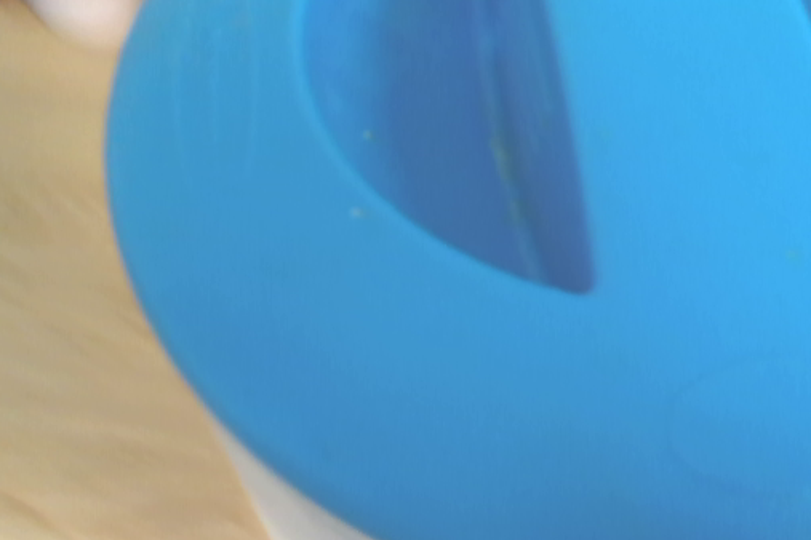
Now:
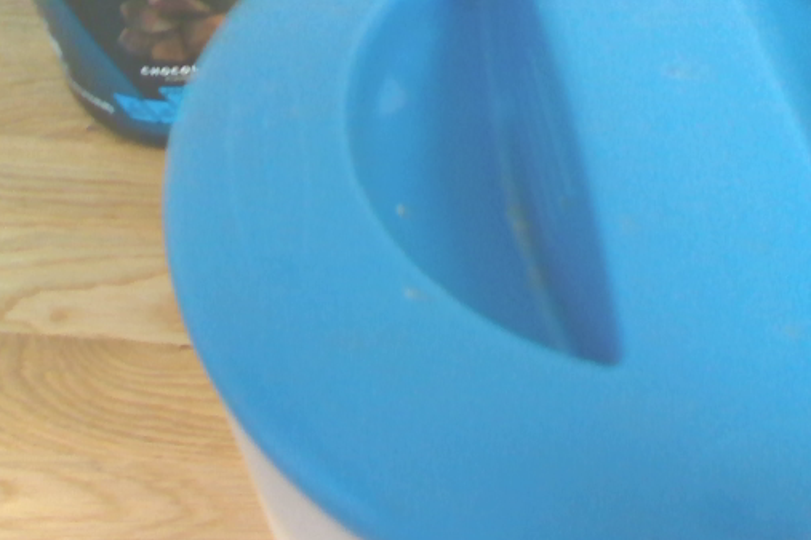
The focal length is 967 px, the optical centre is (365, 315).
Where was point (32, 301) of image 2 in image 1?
out of view
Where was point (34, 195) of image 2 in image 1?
out of view
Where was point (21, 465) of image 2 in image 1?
out of view
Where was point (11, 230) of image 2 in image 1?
out of view
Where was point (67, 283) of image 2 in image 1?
out of view
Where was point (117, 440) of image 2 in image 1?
out of view
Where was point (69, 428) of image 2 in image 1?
out of view
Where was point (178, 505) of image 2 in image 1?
out of view
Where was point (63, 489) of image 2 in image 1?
out of view
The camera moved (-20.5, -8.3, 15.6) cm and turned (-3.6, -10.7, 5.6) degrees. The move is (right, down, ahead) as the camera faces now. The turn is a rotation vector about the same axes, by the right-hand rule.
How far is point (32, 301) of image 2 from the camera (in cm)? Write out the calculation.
Same point in image 1: out of view, so can't triangulate
Depth by eye ≈ 38.4 cm
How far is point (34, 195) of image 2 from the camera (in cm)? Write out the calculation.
Same point in image 1: out of view, so can't triangulate
Depth by eye ≈ 40.4 cm
